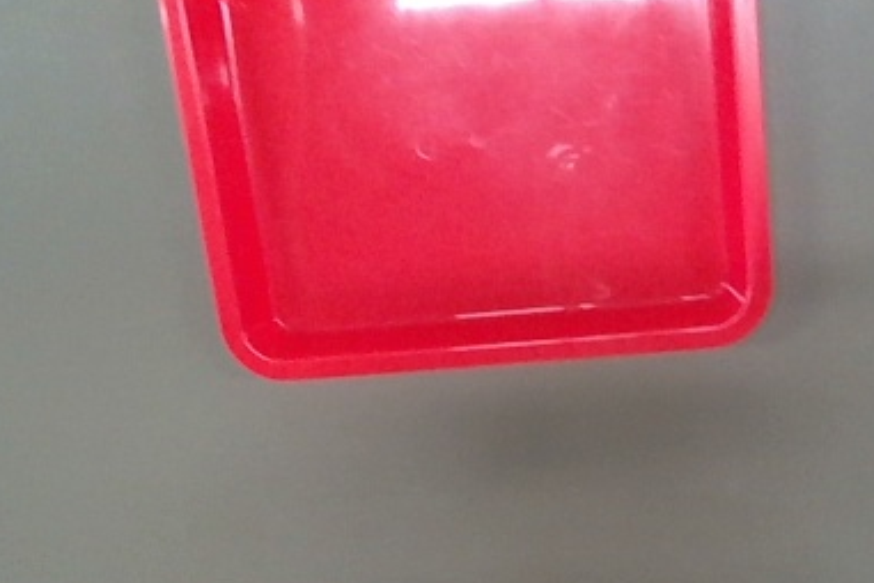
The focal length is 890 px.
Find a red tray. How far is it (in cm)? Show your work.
Location: (475, 115)
Edge pixels: (190, 160), (761, 103)
Size in the image = sqrt((761 - 190)**2 + (160 - 103)**2) = 574 px
Physical size ~ 33.2 cm
Depth = focal length * physical size / size in the image = 890 * 33.2 / 574 = 51.5 cm
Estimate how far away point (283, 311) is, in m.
0.568
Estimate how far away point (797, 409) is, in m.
0.561
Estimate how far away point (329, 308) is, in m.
0.565
